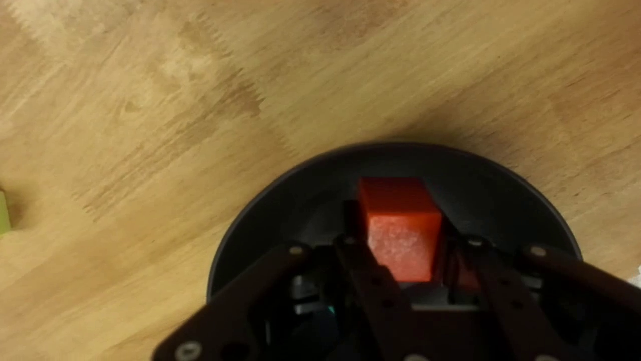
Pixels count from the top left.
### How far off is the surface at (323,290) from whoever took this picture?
12.0 centimetres

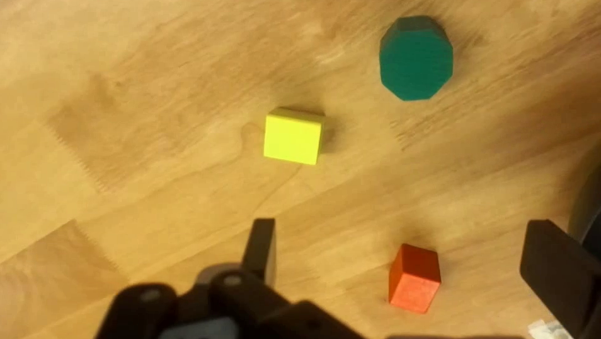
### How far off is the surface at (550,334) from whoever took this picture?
35.5 centimetres

